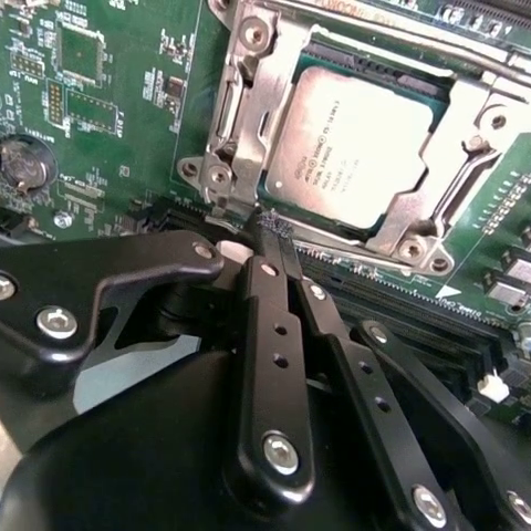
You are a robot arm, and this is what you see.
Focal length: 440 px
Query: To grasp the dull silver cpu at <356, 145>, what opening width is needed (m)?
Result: 0.044 metres
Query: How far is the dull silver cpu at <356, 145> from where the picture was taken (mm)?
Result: 128 millimetres
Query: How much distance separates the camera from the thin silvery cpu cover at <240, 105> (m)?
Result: 0.133 metres
